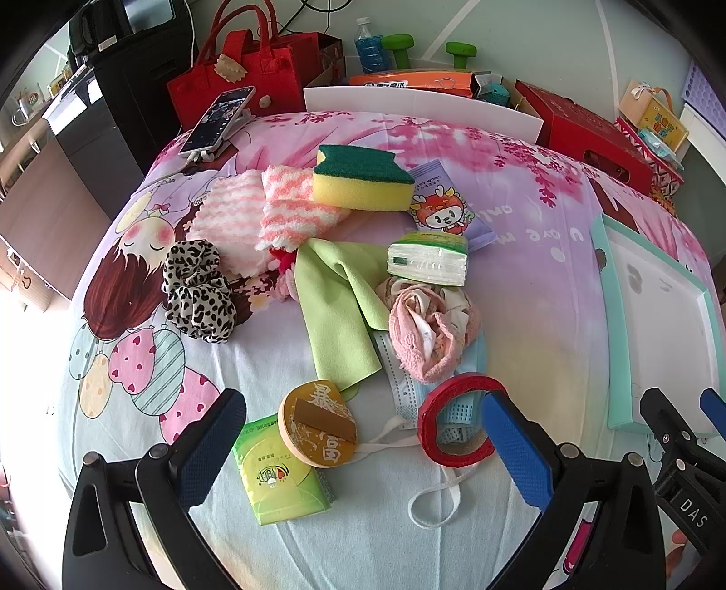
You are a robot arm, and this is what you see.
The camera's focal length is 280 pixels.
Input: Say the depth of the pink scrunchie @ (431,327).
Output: About 0.131 m
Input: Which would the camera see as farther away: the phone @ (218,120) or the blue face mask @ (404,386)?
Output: The phone
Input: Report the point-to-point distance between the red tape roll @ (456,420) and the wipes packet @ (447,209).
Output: About 0.163 m
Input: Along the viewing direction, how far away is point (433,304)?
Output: About 0.144 m
